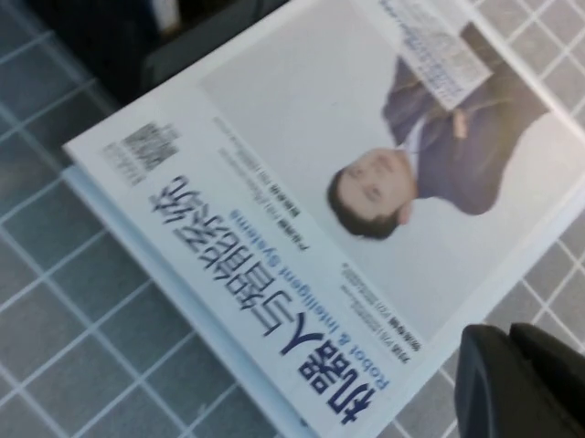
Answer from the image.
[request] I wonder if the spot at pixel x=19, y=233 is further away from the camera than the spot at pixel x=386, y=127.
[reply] No
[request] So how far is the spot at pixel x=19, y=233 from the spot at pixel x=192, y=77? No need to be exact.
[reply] 5 inches
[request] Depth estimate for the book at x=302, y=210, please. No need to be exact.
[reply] 12 inches
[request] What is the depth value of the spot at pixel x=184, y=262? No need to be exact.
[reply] 11 inches
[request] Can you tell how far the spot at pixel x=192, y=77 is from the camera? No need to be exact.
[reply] 12 inches
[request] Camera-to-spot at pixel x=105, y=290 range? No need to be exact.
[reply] 11 inches
